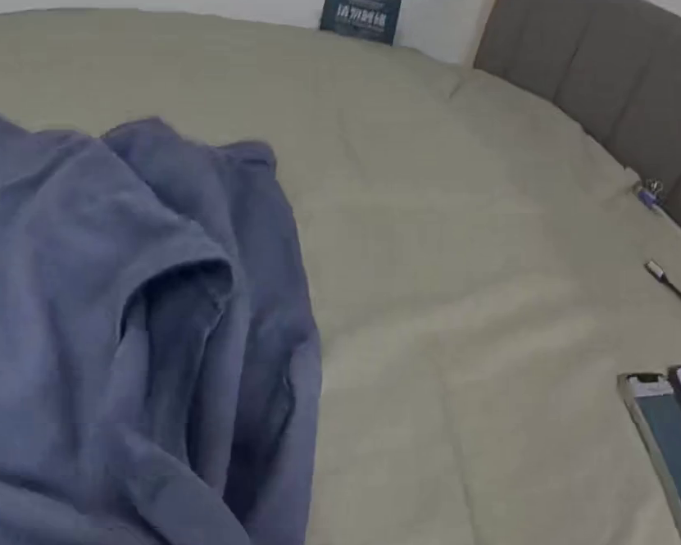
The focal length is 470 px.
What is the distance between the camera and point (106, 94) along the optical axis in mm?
375

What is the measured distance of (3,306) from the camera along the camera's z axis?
20.6 cm

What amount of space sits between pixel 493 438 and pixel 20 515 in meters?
0.22

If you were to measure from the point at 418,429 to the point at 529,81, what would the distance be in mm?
871

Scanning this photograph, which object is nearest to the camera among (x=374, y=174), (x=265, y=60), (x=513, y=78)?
(x=374, y=174)

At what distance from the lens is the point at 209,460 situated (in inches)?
7.19

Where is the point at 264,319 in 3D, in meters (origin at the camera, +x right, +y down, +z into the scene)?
(-0.042, 0.026, 0.258)

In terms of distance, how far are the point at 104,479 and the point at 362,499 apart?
4.30 inches

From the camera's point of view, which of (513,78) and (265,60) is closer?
(265,60)

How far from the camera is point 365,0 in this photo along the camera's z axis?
992 mm

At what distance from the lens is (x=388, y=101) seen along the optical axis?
0.54 m

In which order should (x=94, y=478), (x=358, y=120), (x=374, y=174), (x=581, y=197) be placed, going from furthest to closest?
(x=581, y=197), (x=358, y=120), (x=374, y=174), (x=94, y=478)

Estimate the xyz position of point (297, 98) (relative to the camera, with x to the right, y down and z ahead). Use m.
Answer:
(-0.035, -0.177, 0.462)

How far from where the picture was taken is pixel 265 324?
25.5 centimetres

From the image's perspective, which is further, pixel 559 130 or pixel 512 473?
pixel 559 130

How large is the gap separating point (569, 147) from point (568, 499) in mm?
534

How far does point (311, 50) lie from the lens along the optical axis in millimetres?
696

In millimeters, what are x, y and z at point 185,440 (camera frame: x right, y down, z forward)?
(-66, 72, 184)

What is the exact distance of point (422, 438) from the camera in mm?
200

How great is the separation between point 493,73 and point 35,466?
107.9 cm

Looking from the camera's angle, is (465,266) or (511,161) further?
(511,161)

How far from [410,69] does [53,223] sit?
2.135 feet

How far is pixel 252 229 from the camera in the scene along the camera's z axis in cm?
30.2
